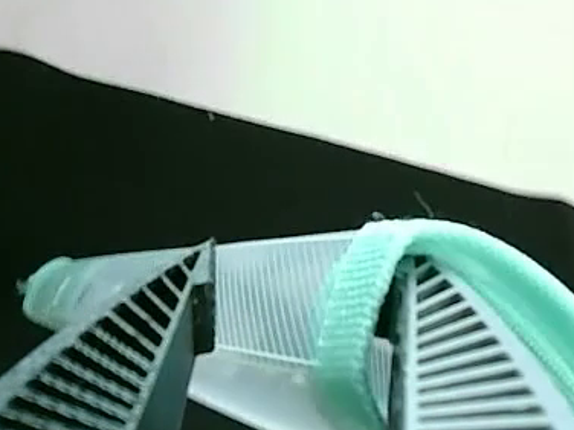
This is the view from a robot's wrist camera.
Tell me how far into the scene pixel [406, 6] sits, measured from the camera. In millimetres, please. 450
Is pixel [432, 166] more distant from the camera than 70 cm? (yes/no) no
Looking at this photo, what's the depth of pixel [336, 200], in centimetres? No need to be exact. 45
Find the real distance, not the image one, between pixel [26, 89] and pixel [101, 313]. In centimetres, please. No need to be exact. 34
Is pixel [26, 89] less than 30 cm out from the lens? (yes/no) no
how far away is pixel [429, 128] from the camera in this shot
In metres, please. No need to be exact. 0.50
